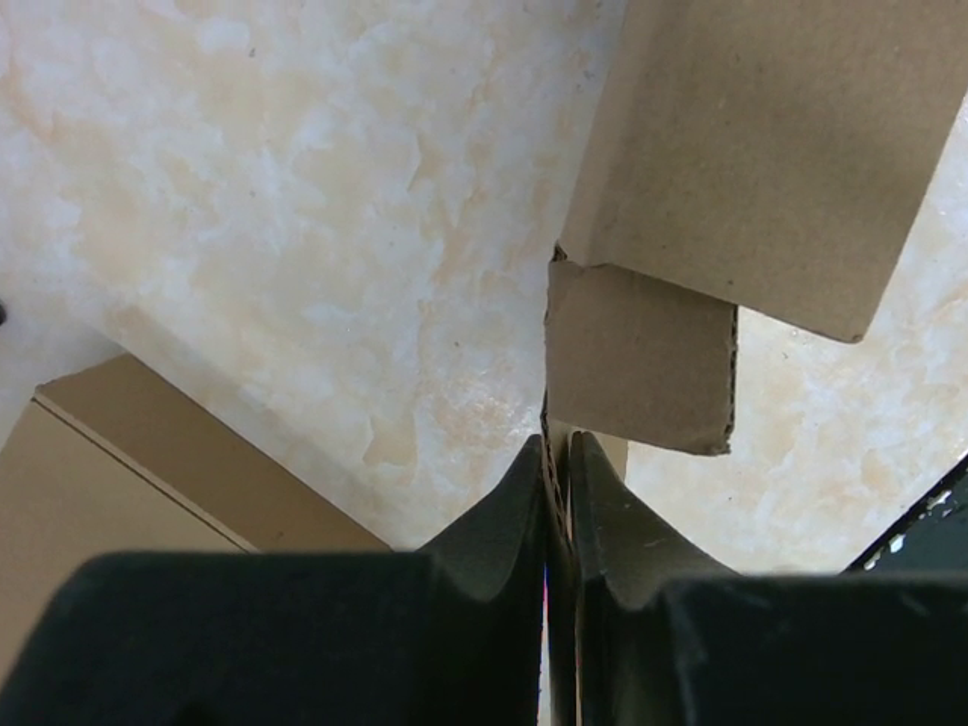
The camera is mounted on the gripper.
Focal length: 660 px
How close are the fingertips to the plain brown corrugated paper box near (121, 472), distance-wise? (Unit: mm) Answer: About 261 mm.
